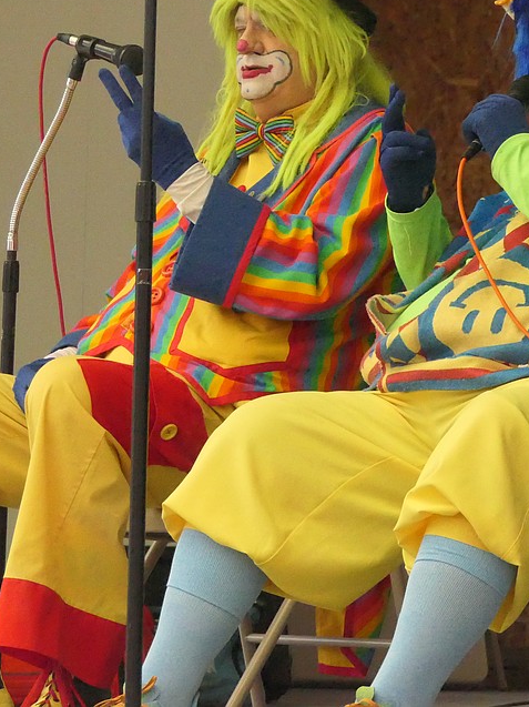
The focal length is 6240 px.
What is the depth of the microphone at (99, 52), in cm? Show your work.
Edges: (56, 35), (143, 72)
True span across the view ≈ 14.6 cm
Span in pixels = √((143 − 56)² + (72 − 35)²) = 95 px
Depth = focal length × true span / span in pixels = 6240 × 14.6 / 95 = 959.0 cm
